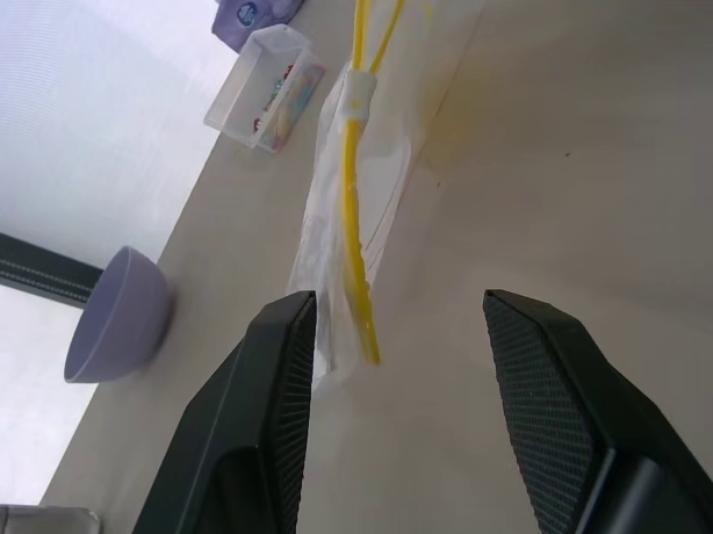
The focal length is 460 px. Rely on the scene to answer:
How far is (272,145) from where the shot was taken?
408mm

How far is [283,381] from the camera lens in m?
0.068

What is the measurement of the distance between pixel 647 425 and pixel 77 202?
2.708ft

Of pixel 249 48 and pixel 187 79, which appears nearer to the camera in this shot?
pixel 249 48

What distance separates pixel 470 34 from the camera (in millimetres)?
241

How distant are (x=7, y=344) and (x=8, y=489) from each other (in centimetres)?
26.0

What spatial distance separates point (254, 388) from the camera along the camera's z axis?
0.218 feet

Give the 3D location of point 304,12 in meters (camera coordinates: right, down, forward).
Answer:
(-0.057, -0.284, 0.508)

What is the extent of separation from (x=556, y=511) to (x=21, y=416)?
2.944ft

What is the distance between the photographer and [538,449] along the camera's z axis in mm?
77

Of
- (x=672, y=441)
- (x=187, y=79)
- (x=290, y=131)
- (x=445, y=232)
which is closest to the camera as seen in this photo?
(x=672, y=441)

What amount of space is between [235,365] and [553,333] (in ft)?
0.171

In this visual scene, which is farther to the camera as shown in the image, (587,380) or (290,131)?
(290,131)

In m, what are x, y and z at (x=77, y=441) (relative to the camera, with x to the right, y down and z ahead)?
(-0.377, 0.236, 0.612)

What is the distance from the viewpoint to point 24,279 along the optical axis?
0.696 metres

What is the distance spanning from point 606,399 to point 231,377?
0.054 meters

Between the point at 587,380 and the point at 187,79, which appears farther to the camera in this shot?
the point at 187,79

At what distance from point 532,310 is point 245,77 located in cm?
45.0

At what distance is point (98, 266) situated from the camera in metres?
0.760

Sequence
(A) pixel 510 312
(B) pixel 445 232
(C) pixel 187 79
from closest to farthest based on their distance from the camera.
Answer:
(A) pixel 510 312 → (B) pixel 445 232 → (C) pixel 187 79

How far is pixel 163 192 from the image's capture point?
76.8cm

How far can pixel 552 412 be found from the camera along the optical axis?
0.234 ft

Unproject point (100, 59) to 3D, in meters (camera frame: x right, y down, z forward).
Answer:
(-0.377, -0.306, 0.670)
